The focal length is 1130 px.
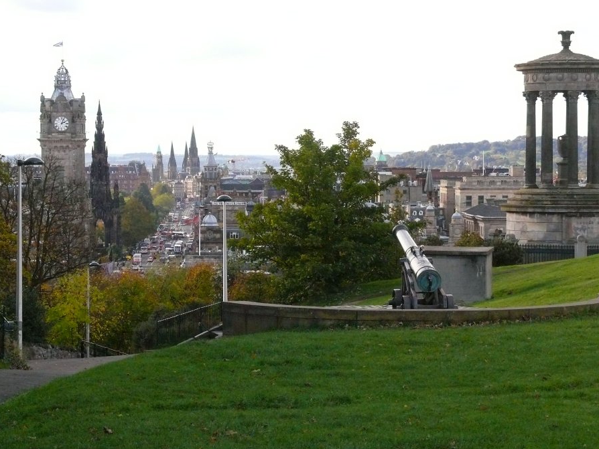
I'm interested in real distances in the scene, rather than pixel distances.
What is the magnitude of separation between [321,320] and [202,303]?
1274 inches

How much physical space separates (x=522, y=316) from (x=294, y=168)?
1951 cm

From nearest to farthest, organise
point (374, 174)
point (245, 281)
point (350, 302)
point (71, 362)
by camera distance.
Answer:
point (71, 362)
point (350, 302)
point (374, 174)
point (245, 281)

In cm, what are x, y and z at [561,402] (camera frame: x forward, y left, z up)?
(1285, -297, -203)

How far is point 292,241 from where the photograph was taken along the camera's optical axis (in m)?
36.7

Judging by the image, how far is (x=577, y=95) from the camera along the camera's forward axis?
41.8 m

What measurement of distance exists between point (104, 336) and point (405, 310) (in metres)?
36.1

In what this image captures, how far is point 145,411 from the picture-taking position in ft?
43.3

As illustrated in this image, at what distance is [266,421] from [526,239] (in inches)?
1244

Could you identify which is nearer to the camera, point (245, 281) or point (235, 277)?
point (245, 281)

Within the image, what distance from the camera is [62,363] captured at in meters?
23.9

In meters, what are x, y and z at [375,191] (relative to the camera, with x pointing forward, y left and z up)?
(38.07, -2.56, 1.10)

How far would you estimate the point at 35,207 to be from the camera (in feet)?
156

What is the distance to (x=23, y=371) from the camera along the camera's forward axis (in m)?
19.6

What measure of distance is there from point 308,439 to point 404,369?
3.94 meters

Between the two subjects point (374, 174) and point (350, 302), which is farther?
point (374, 174)

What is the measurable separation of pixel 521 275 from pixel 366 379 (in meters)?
16.6

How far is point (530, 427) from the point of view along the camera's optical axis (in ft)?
38.2

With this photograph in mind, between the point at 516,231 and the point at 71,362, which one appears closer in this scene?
the point at 71,362

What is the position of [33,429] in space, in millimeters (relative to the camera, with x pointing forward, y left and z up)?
(12493, 2943, -2266)

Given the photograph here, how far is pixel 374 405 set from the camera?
13022mm

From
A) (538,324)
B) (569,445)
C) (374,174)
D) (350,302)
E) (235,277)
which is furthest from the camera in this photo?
(235,277)

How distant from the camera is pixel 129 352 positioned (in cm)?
4946
